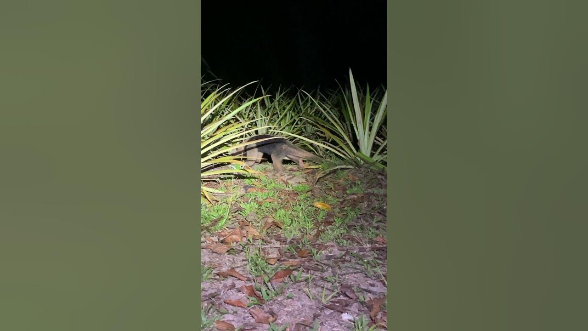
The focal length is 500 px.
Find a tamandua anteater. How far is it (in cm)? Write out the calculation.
Location: (274, 152)
Endpoints: (235, 149), (319, 157)
Span in the image = √((319 - 235)² + (157 - 149)²) = 84 px
True span ≈ 80.0 cm
Depth = focal length · true span / span in the image = 500 · 80.0 / 84 = 476.2 cm
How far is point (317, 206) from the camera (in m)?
4.44
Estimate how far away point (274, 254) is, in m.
4.02
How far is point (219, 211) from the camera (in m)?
4.30
